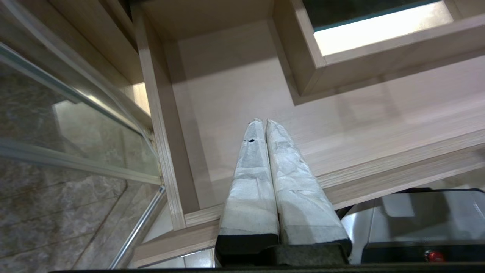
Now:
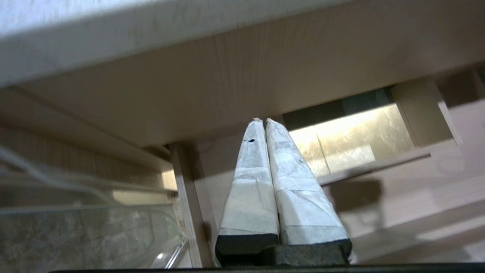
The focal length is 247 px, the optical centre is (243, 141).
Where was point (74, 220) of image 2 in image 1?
[30, 166]
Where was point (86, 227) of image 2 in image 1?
[45, 173]
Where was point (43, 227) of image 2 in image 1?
out of view
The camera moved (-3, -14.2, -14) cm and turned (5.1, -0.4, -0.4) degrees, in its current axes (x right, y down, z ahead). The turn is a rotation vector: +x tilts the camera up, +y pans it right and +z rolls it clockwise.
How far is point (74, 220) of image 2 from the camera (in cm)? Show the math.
Match in image 1: (30, 166)
Lens distortion: small
Without the rotation = (30, 166) rotated by (-5.1, 0.4, 0.4) degrees = (30, 187)
Disparity in x = 30 - 74 = -44 px
Pixels from centre = 30 - 243 = -213 px
Depth = (focal length * move right - pixels from centre * move ahead) / disparity = (247 * (-3) - (-213) * (-14)) / (-44) = (-741 - 2982) / (-44) = -3723 / (-44) = 84.6 cm
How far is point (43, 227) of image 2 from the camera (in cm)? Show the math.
Match in image 1: out of view, so can't triangulate
Depth: about 83.5 cm
